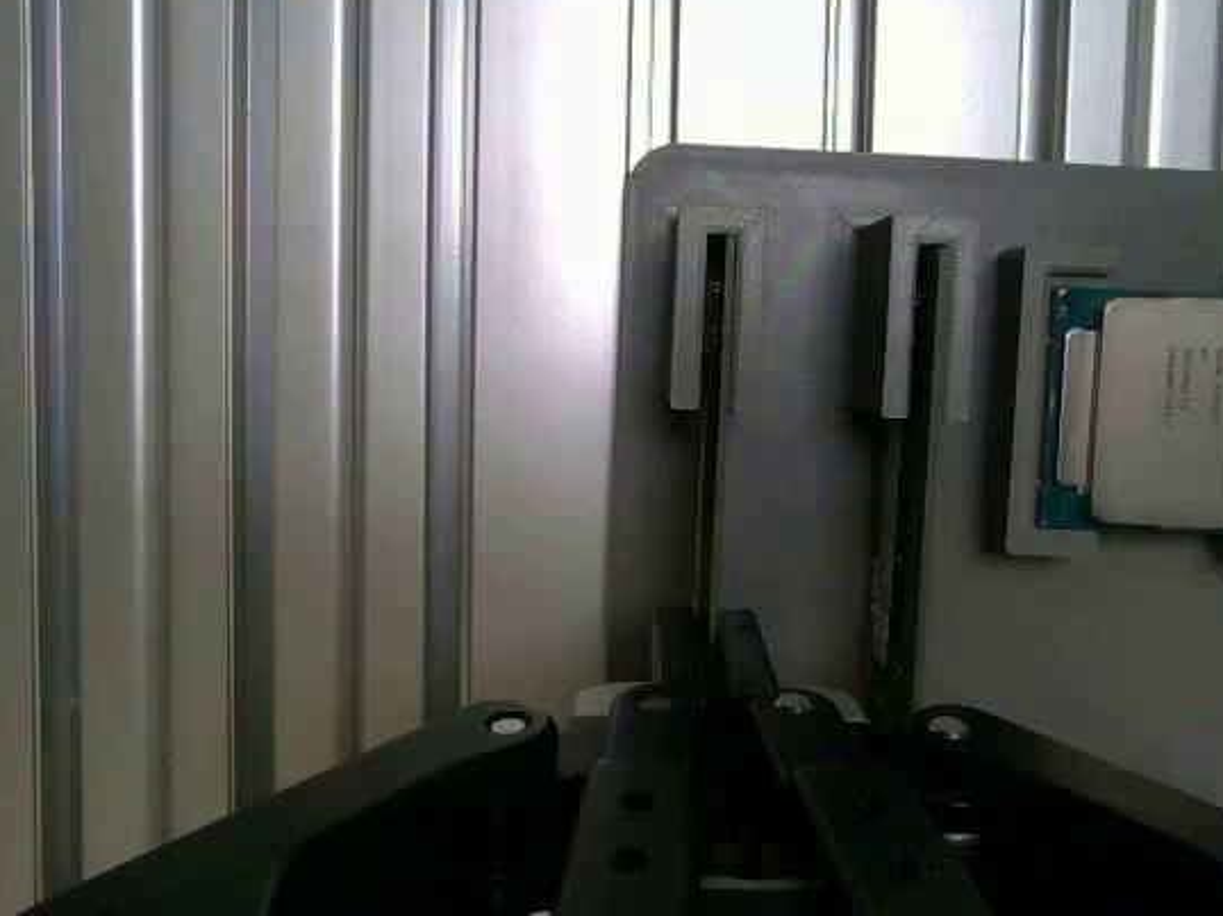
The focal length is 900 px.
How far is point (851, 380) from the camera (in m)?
0.173
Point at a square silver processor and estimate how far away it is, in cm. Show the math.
Pixel: (1196, 394)
Endpoints: (1189, 529), (1203, 298)
Size in the image = √((1203 − 1189)² + (529 − 298)²) = 231 px
Real size ≈ 4.2 cm
Distance = focal length × real size ÷ size in the image = 900 × 4.2 ÷ 231 = 16.4 cm
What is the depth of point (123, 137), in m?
0.179
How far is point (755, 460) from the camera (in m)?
0.175
